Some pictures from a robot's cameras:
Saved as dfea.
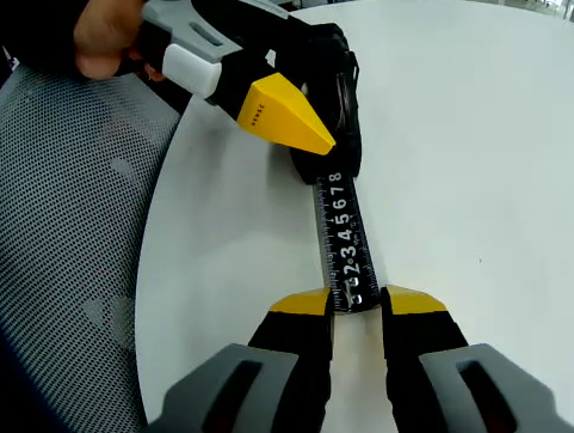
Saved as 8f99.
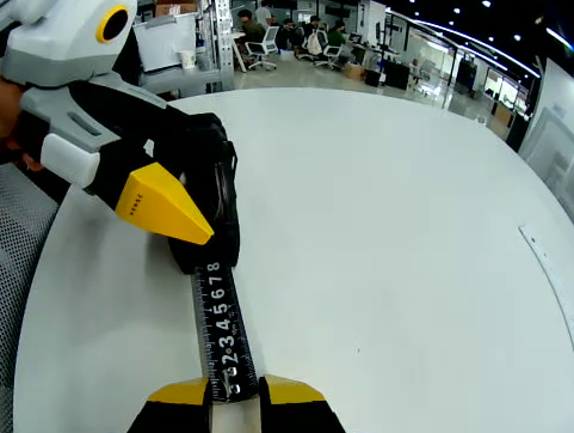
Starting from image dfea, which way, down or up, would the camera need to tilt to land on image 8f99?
up
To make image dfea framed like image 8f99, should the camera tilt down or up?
up
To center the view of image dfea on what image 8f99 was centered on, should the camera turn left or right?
right
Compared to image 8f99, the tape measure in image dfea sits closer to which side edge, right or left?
right
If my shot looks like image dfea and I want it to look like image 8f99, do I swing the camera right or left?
right
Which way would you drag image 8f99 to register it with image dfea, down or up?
up
